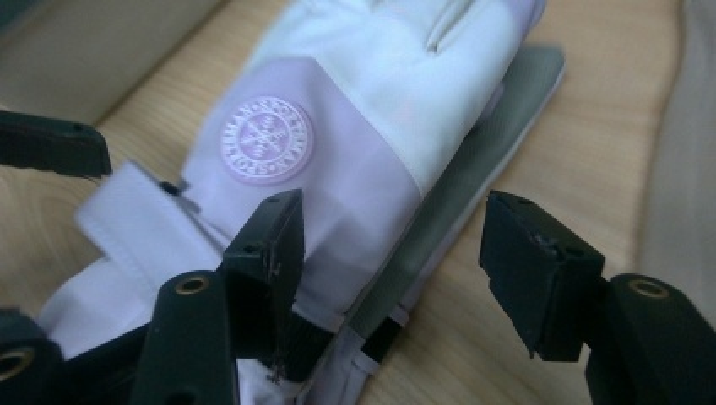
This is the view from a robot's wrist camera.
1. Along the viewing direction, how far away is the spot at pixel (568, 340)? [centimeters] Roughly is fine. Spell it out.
Seven centimetres
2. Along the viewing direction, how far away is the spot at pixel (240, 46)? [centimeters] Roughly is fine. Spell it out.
Twenty-six centimetres
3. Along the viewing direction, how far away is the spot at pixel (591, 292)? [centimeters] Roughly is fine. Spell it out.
Seven centimetres
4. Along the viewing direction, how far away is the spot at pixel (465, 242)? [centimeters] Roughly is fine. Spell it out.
Sixteen centimetres
